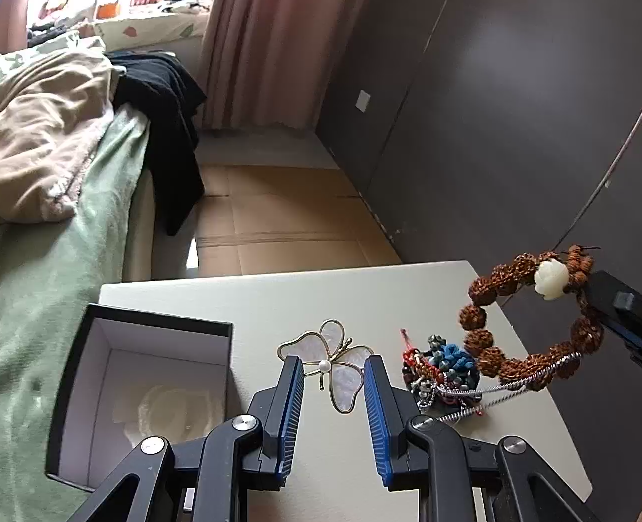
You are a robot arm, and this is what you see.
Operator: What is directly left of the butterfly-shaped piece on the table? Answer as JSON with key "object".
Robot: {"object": "open box"}
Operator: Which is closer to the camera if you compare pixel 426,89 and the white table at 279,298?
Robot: white table at 279,298
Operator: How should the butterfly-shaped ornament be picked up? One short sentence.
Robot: Grip it gently by its metal frame so the thin wings don't bend.
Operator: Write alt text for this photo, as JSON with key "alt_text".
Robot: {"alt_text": "A gripper with blue-padded jaws in front of a white table holding jewelry and an open box, beside a bed with green bedding."}
